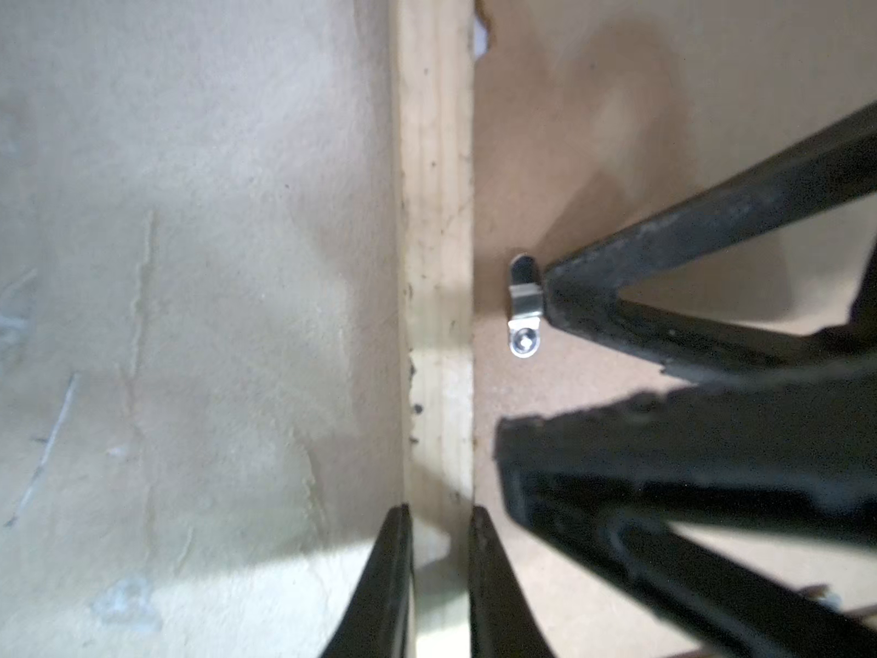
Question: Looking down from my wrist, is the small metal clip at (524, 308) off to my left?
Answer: No.

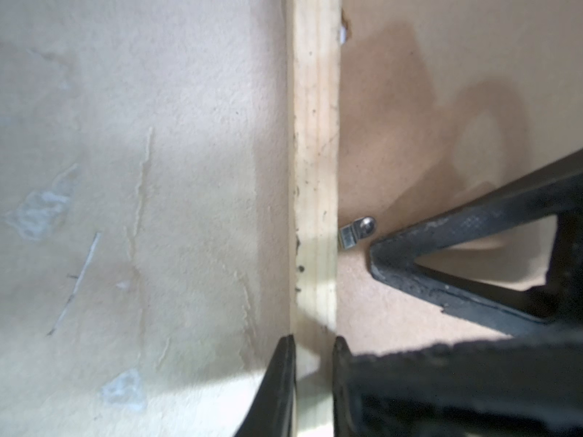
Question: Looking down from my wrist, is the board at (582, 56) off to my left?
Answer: No.

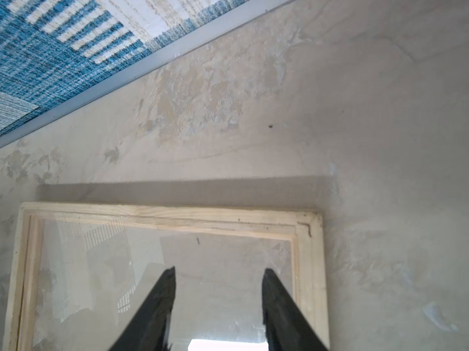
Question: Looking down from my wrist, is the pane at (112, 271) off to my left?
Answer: Yes.

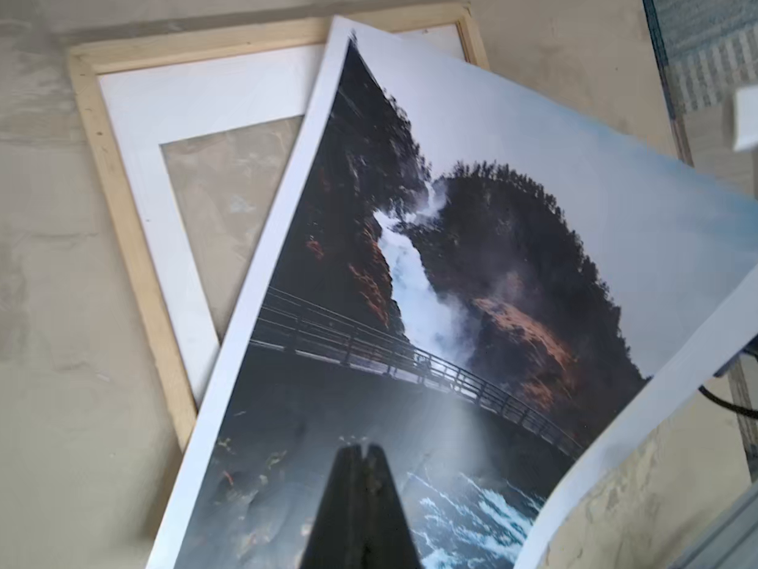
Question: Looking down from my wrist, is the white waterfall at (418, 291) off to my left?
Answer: No.

